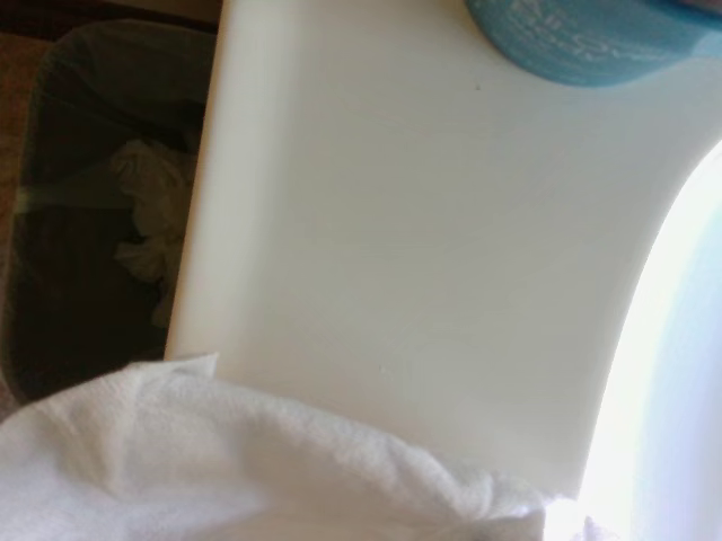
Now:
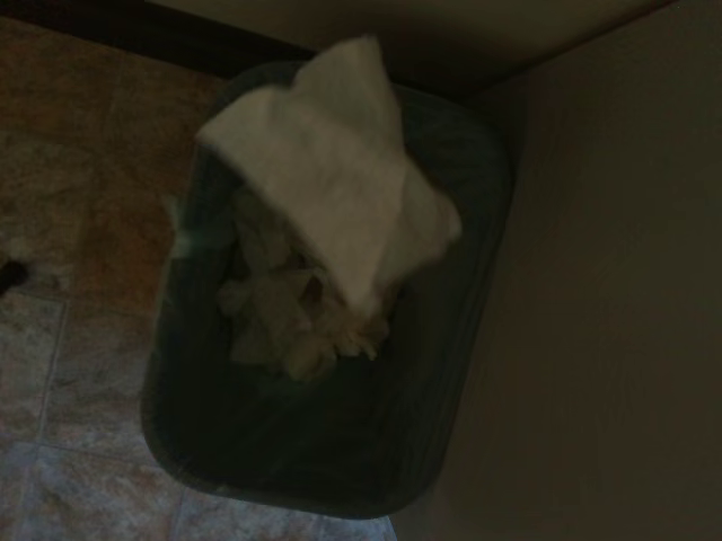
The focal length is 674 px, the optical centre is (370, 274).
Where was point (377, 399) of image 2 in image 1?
hidden
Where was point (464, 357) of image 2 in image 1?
hidden
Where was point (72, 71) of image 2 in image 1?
[16, 67]
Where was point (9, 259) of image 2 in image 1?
out of view
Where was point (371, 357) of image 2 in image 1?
hidden
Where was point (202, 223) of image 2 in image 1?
[45, 181]
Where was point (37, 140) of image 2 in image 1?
out of view
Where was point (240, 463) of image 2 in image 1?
hidden
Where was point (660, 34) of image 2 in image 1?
out of view
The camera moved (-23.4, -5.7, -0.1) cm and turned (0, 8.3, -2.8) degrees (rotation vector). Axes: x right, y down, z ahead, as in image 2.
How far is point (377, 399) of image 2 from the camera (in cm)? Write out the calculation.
Match in image 1: hidden, so can't triangulate
Depth by eye ≈ 74.6 cm
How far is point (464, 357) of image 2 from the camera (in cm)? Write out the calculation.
Match in image 1: hidden, so can't triangulate
Depth by eye ≈ 59.4 cm
